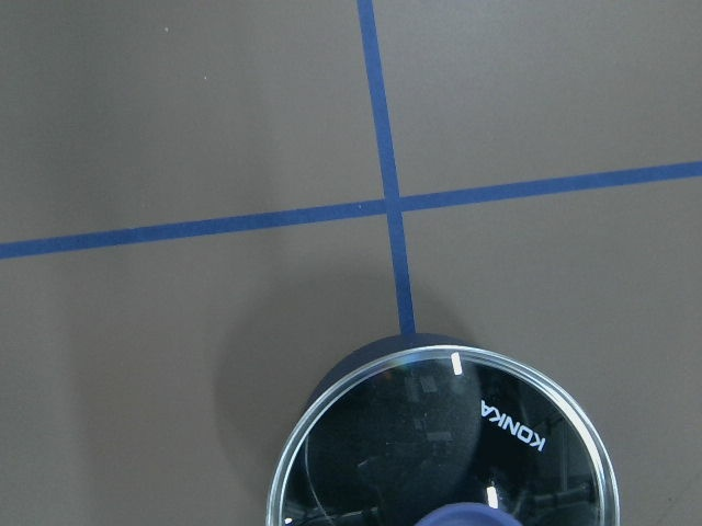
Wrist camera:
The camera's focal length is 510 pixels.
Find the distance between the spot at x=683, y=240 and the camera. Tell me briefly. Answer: 344 millimeters or so.
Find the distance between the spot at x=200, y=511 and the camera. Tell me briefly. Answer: 341 millimeters or so.
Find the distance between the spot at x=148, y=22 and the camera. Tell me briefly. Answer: 334 millimeters or so.
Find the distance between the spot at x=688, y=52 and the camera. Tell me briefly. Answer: 341 millimeters or so.
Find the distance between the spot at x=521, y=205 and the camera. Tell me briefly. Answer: 342 millimeters or so.
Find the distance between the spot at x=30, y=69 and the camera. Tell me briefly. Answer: 333 millimeters or so.
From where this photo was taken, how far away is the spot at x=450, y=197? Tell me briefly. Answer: Around 340 millimeters.
